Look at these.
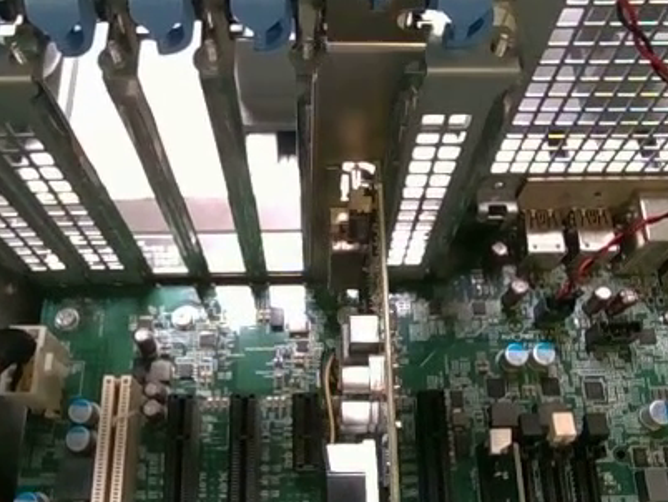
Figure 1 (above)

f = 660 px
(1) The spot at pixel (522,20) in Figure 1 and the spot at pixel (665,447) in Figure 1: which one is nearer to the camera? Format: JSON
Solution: {"value": "spot at pixel (522,20) in Figure 1"}
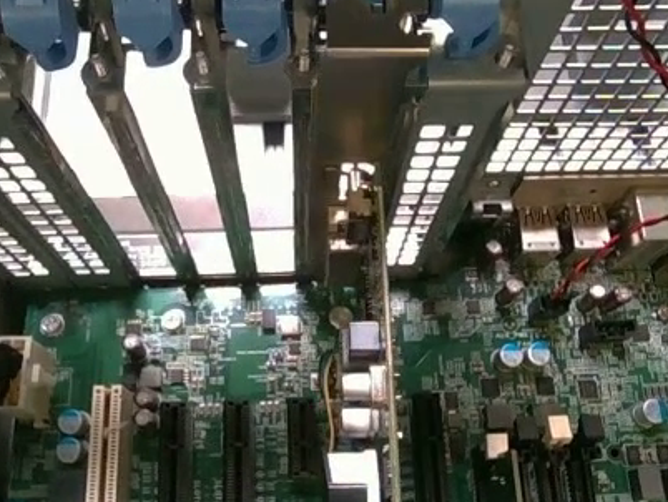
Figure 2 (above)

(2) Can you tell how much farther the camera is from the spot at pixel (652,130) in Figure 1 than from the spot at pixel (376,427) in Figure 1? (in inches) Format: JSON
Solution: {"value_in": 1.4}
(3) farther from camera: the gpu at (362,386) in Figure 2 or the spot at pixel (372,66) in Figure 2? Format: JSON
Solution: {"value": "gpu at (362,386) in Figure 2"}
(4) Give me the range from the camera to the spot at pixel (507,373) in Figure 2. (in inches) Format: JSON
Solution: {"value_in": 8.7}
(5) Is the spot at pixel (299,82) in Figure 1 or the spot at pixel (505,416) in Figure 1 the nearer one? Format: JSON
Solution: {"value": "spot at pixel (299,82) in Figure 1"}
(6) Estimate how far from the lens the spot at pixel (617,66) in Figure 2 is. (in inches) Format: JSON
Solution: {"value_in": 6.5}
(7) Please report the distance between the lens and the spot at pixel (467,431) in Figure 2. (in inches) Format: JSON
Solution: {"value_in": 8.4}
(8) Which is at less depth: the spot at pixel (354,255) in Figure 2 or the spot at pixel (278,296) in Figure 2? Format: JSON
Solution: {"value": "spot at pixel (354,255) in Figure 2"}
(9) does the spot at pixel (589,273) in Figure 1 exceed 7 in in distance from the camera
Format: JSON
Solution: {"value": true}
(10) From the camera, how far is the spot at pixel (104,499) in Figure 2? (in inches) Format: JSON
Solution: {"value_in": 7.5}
